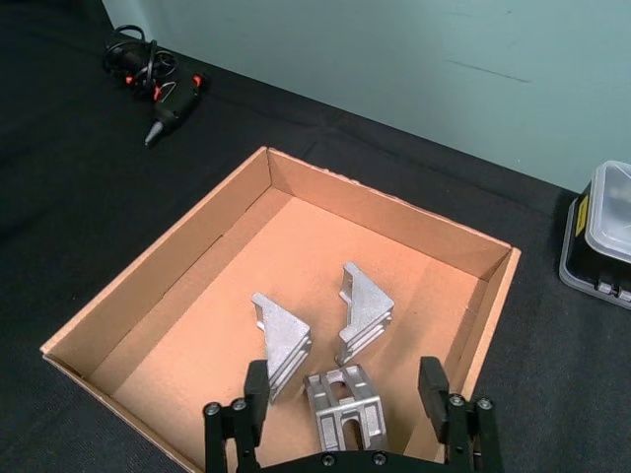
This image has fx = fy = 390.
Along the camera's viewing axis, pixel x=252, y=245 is 29 cm out.
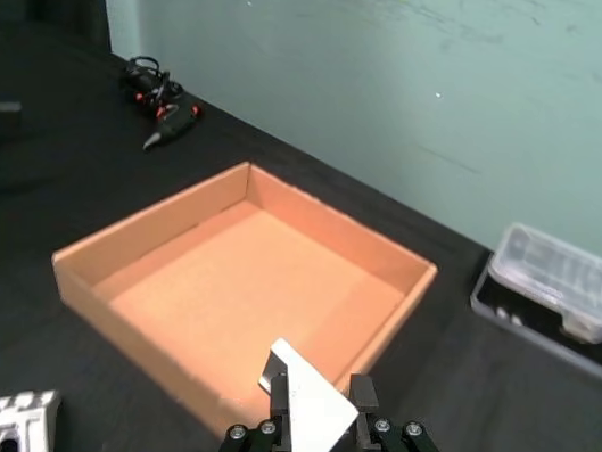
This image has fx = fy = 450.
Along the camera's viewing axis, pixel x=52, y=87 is 56 cm out.
